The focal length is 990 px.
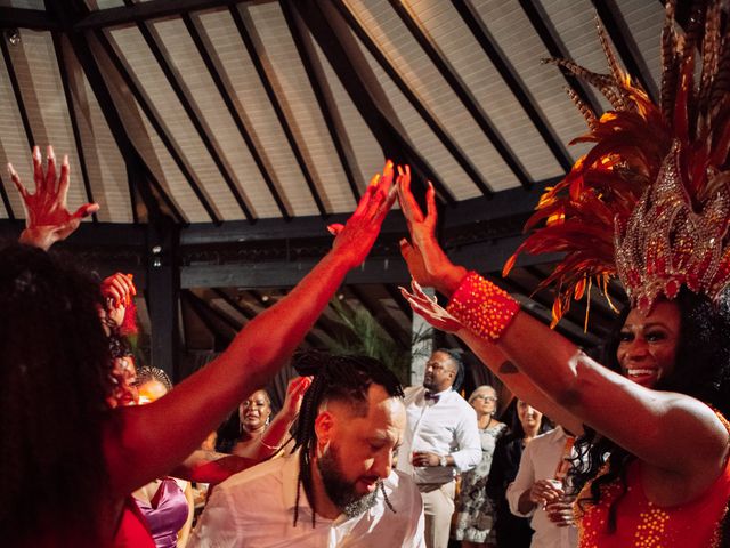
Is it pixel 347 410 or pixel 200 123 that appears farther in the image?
pixel 200 123

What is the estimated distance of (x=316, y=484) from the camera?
2.61 metres

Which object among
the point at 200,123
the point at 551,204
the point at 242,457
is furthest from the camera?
the point at 200,123

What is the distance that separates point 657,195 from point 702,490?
617 mm

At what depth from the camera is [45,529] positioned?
4.37 ft

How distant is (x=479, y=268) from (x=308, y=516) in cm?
807

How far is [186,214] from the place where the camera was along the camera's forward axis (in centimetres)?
1295

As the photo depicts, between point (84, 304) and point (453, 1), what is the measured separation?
7.68 metres

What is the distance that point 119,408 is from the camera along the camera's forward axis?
1411 millimetres

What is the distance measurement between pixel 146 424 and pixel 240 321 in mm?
13311

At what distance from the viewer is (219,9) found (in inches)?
398

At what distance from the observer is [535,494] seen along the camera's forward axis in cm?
331

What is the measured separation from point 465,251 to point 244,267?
10.9ft

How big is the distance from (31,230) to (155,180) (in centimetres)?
1092

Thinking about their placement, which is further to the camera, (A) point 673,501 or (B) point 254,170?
(B) point 254,170

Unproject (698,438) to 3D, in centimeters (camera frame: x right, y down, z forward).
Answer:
(59, 29, 175)

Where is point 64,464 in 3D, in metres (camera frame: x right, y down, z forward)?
(-0.40, 0.25, 1.31)

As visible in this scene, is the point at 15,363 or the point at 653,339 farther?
the point at 653,339

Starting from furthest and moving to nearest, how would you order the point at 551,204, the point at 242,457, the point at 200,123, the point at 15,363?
the point at 200,123
the point at 242,457
the point at 551,204
the point at 15,363

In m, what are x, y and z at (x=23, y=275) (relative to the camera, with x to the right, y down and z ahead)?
(-0.47, 0.00, 1.36)

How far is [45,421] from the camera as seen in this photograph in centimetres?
129

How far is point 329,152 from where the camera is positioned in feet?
37.1

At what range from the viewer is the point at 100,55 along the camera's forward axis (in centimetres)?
1120
